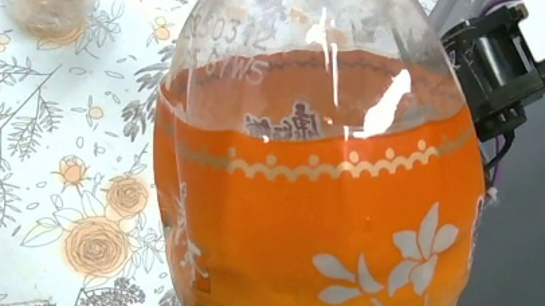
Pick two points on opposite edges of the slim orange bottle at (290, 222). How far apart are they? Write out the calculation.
True span: about 4.7 cm
Opposite edges: (164, 222), (475, 222)
Span in pixels = 475 - 164 = 311 px
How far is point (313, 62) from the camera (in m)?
0.070
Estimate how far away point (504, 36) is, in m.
0.380
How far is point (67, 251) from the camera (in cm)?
33.9
